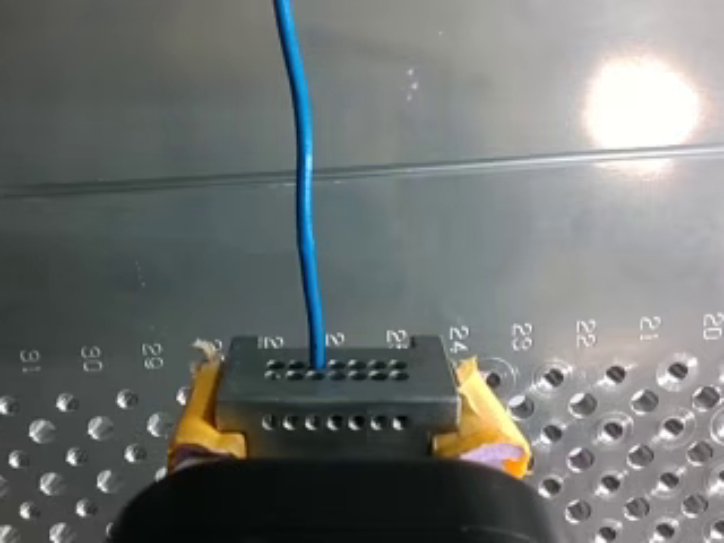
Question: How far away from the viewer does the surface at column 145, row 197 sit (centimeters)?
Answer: Around 20.7 centimeters

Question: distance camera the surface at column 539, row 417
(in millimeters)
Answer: Around 229 millimeters

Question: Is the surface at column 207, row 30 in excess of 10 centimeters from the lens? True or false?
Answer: True

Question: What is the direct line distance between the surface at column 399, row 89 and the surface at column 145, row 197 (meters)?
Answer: Around 0.083 meters

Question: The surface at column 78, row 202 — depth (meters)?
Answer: Around 0.206 meters

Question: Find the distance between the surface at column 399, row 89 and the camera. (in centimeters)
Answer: Around 20.2 centimeters

